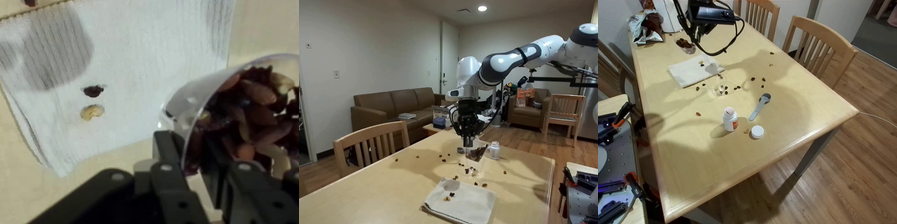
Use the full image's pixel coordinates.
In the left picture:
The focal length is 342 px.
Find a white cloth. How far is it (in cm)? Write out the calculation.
Pixel: (148, 56)
Edge pixels: (8, 106), (231, 19)
Apparent span = √((231 - 8)² + (106 - 19)²) = 239 px
Actual span ≈ 23.3 cm
Distance = focal length · actual span / apparent span = 342 · 23.3 / 239 = 33.3 cm
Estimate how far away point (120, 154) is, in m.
0.432
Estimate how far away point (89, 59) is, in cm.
32.0
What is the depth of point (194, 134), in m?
0.160
